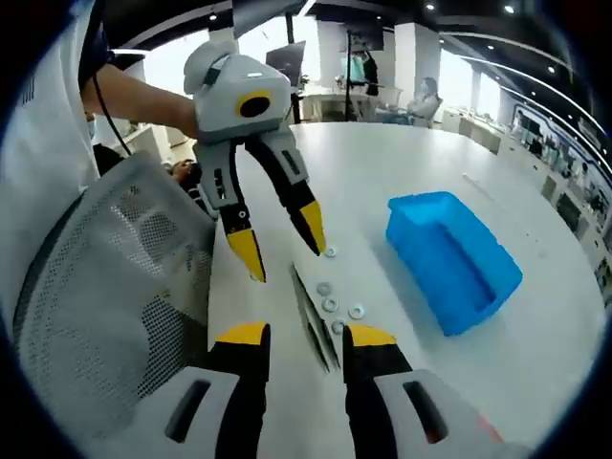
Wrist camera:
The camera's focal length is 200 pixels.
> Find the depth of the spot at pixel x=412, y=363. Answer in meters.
0.136
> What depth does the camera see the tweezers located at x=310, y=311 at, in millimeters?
181
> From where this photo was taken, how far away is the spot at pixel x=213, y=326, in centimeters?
16.5
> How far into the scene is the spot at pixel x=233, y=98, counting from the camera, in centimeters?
10.8
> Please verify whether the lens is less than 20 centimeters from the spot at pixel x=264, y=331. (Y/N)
Y
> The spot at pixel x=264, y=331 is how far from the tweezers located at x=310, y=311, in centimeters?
9.1
